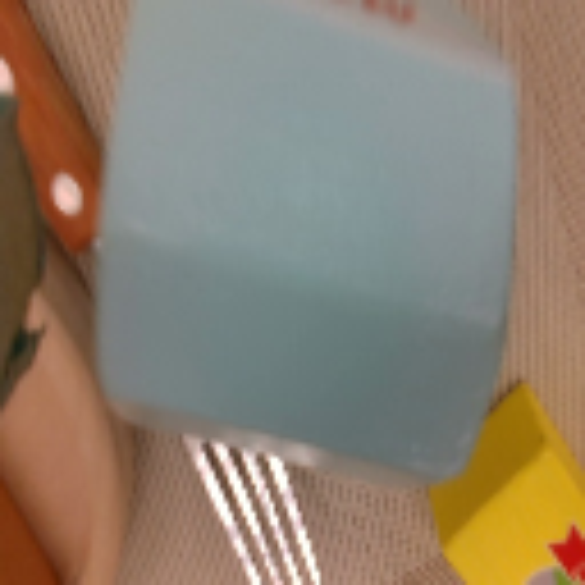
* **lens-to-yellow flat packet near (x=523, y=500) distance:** 5.7 inches
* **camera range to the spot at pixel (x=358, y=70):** 3.1 inches
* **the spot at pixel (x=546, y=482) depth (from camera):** 5.6 inches
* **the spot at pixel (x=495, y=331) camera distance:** 3.0 inches
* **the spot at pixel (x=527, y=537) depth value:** 5.9 inches
